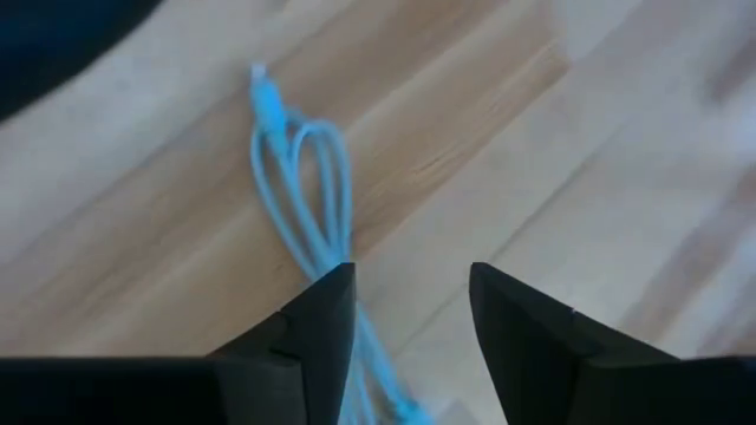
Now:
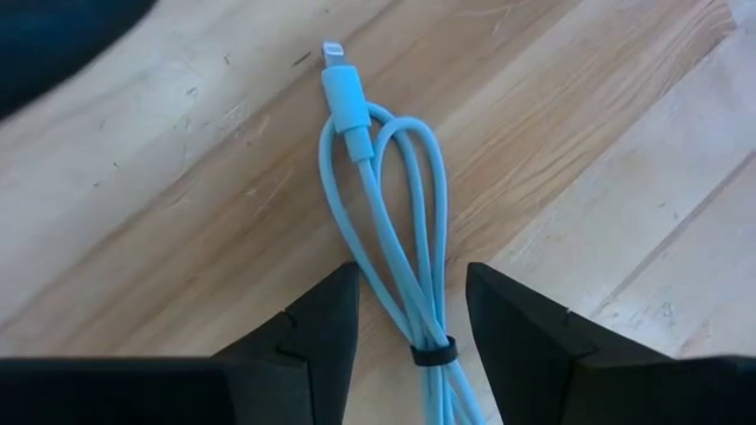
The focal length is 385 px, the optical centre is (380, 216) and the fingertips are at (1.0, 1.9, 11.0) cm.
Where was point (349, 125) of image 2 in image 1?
[270, 129]
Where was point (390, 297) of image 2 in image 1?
[304, 257]
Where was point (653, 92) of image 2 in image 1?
[514, 109]
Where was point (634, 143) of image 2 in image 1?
[500, 147]
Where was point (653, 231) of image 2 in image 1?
[519, 213]
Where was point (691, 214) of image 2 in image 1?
[547, 201]
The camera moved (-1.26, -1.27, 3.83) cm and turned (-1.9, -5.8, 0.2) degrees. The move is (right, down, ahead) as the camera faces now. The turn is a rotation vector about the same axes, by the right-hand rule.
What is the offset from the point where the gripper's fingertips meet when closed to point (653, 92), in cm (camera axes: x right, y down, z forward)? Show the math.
Same point in image 1: (514, 109)
Lens distortion: small
With the camera's turn undone = (514, 109) rotated by (1.9, 5.8, -0.2) degrees = (561, 90)
Parallax in x = 561 - 653 = -92 px
Pixels from centre = 561 - 380 = 181 px
Depth = (focal length × move right - pixels from centre × move ahead) / parallax = (385 × (-1.26) - 181 × 3.83) / (-92) = (-485.1 - 693.23) / (-92) = -1178.33 / (-92) = 12.8 cm
Right of the camera = (x - centre x) × depth / focal length = (653 - 380) × 12.8 / 385 = 9.1 cm
Down from the camera = (y - centre y) × depth / focal length = (92 - 216) × 12.8 / 385 = -4.1 cm
From the fingertips = (right, down, depth) - fingertips = (9.1, -4.1, 12.8) - (1.0, 1.9, 11.0) = (8.1, -6.0, 1.8) cm
Would the fingertips close on that exact spot? no
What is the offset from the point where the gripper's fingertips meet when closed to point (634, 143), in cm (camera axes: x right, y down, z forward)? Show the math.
Same point in image 1: (500, 147)
Lens distortion: small
With the camera's turn undone = (500, 147) rotated by (1.9, 5.8, -0.2) degrees = (545, 130)
Parallax in x = 545 - 634 = -89 px
Pixels from centre = 545 - 380 = 165 px
Depth = (focal length × move right - pixels from centre × move ahead) / parallax = (385 × (-1.26) - 165 × 3.83) / (-89) = (-485.1 - 631.95) / (-89) = -1117.05 / (-89) = 12.6 cm
Right of the camera = (x - centre x) × depth / focal length = (634 - 380) × 12.6 / 385 = 8.3 cm
Down from the camera = (y - centre y) × depth / focal length = (143 - 216) × 12.6 / 385 = -2.4 cm
From the fingertips = (right, down, depth) - fingertips = (8.3, -2.4, 12.6) - (1.0, 1.9, 11.0) = (7.3, -4.3, 1.6) cm
Would the fingertips close on that exact spot? no
